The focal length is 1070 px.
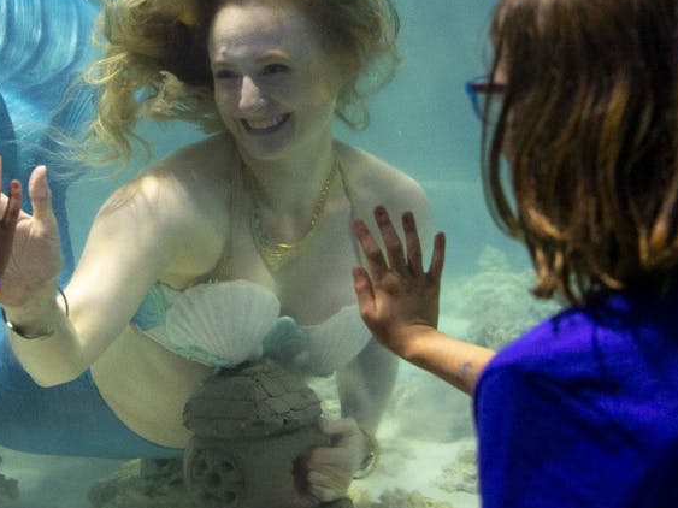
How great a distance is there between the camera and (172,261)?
2764 millimetres

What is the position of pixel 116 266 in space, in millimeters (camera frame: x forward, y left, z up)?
(2602, 551, -29)

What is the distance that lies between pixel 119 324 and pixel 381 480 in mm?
1699

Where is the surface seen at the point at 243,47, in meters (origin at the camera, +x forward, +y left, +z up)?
(2.68, 0.24, 0.51)

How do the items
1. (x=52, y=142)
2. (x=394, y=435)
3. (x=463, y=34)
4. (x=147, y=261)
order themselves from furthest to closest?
1. (x=463, y=34)
2. (x=394, y=435)
3. (x=52, y=142)
4. (x=147, y=261)

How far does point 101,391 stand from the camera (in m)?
3.21

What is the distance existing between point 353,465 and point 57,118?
1.74 m

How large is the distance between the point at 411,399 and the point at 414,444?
0.56m

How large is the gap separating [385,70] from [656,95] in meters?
2.04

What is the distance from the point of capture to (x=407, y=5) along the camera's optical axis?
22361 mm

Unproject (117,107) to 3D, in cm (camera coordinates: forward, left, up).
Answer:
(291, 61, 40)

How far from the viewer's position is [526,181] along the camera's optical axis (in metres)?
1.18

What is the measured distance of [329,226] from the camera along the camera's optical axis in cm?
294

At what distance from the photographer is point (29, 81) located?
4.01 m

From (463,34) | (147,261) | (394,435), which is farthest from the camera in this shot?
(463,34)

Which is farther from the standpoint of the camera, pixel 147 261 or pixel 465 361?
pixel 147 261

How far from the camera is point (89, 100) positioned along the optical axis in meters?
3.84

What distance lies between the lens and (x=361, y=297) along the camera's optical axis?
1.68 metres

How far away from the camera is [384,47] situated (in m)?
3.01

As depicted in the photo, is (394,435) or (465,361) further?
(394,435)

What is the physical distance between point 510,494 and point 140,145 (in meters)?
2.24

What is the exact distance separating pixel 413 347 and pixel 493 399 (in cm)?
55

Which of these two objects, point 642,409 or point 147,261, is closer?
point 642,409
